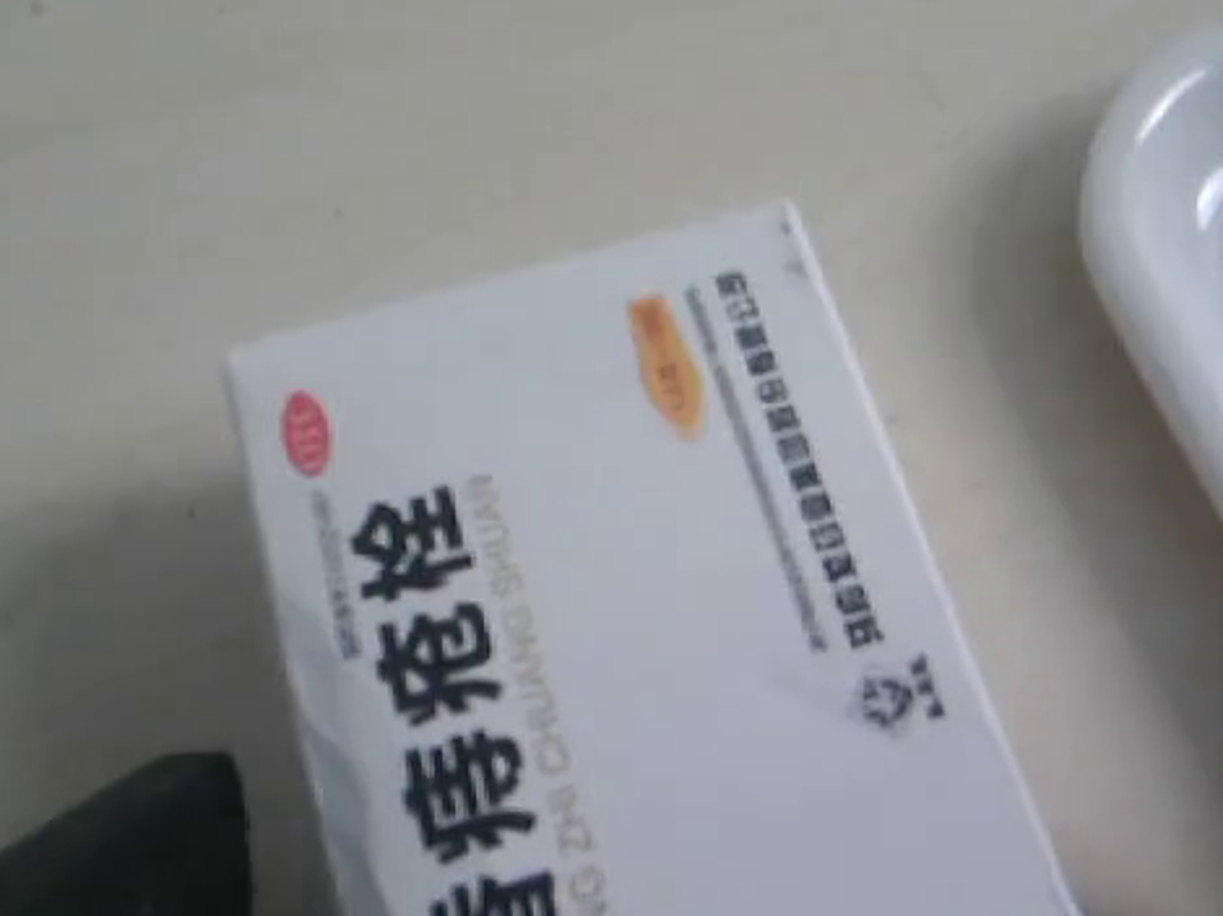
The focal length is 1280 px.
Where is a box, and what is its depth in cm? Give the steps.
Position in the image: (490, 493)
Edge pixels: (333, 865), (985, 694)
Apparent size = sqrt((985 - 333)^2 + (865 - 694)^2) = 674 px
True size: about 5.0 cm
Depth = focal length * true size / apparent size = 1280 * 5.0 / 674 = 9.5 cm
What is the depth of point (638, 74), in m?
0.171
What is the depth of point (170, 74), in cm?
17.0
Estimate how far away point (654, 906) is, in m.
0.093
